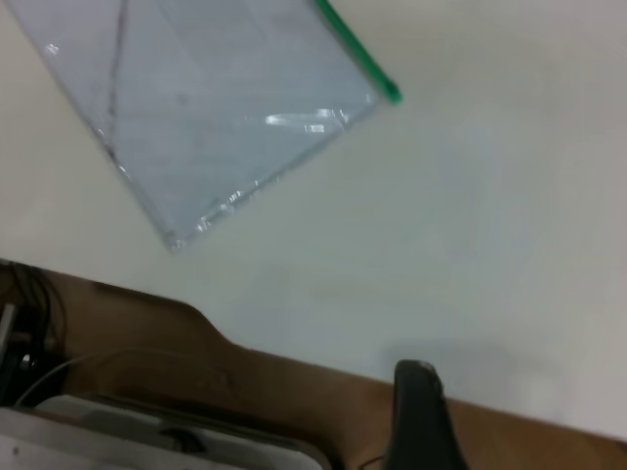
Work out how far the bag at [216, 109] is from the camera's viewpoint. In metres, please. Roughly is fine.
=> 0.52 metres.
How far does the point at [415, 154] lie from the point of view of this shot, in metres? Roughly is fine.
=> 0.50 metres.
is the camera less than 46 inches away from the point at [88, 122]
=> Yes.
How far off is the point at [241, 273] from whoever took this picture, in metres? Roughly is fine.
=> 0.50 metres.
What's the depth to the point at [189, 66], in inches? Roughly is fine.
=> 21 inches.
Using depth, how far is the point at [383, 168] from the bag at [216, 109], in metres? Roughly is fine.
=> 0.15 metres.
